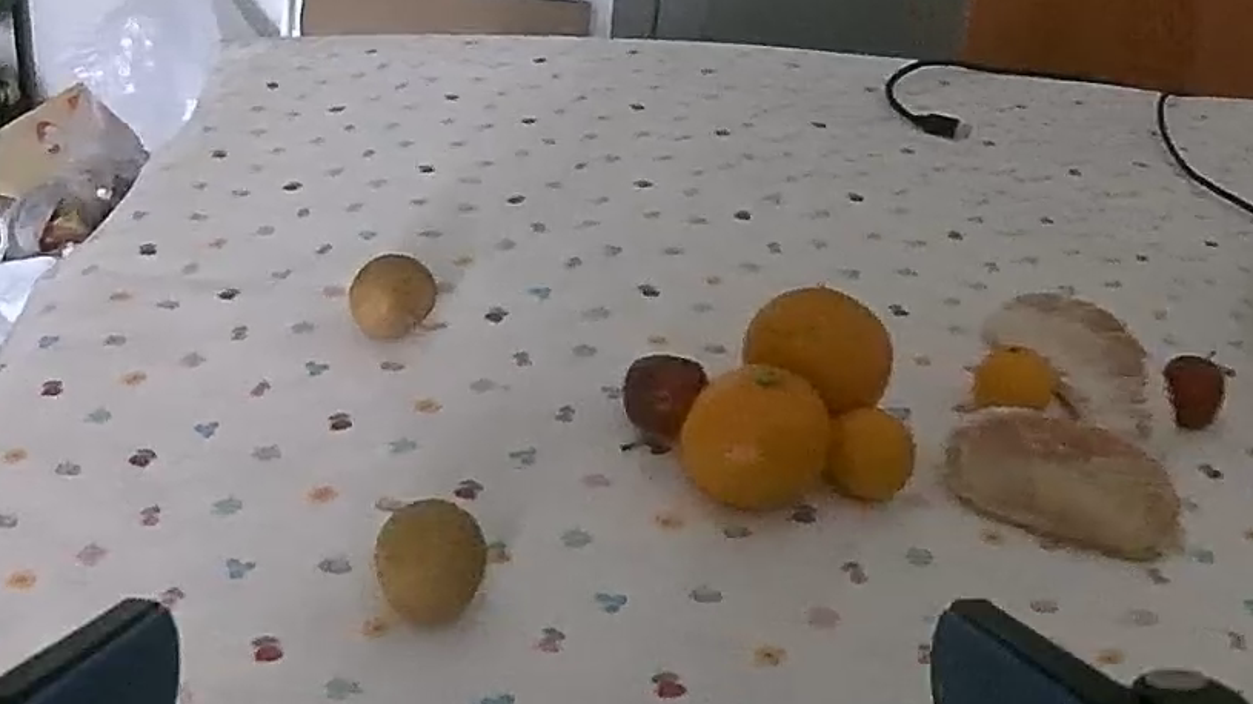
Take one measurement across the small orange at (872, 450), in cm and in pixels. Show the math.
Actual size ≈ 2.6 cm
Endpoints: (862, 501), (881, 407)
Size in pixels = sqrt((881 - 862)^2 + (501 - 407)^2) = 96 px
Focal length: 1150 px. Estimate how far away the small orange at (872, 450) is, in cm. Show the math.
Depth = focal length * actual size / size in pixels = 1150 * 2.6 / 96 = 31.1 cm
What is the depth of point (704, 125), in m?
0.53
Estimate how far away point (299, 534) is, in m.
0.28
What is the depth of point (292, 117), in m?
0.51
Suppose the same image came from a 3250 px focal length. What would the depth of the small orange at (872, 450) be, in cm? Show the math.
Depth = focal length * actual size / size in pixels = 3250 * 2.6 / 96 = 88.0 cm
